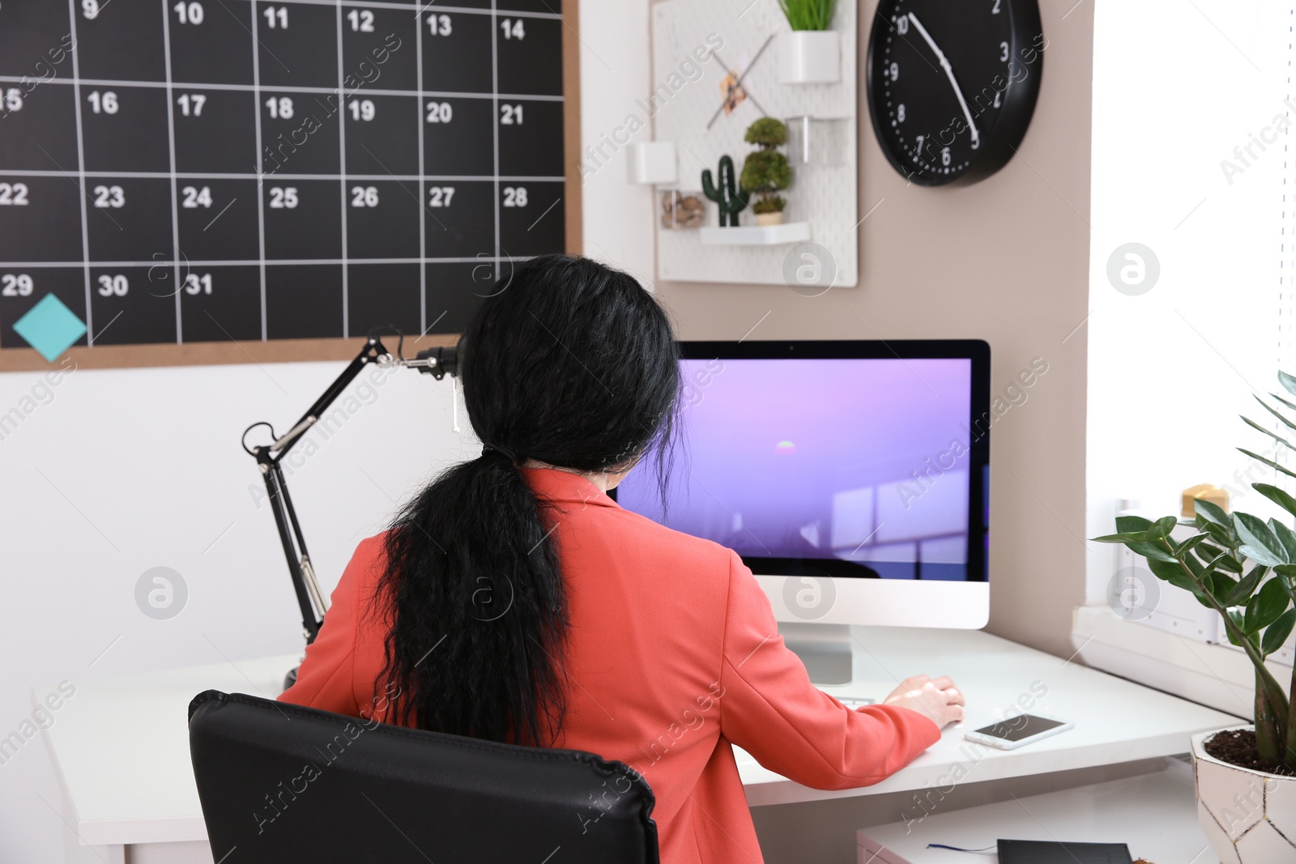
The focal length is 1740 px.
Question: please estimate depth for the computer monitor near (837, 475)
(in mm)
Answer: 2229

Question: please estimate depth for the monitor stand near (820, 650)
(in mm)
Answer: 2271

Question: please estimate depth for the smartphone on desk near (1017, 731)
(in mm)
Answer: 2014

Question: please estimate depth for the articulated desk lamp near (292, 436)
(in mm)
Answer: 2296

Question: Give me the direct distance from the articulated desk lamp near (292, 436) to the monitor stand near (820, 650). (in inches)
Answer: 30

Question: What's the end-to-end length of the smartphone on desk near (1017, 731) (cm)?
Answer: 13

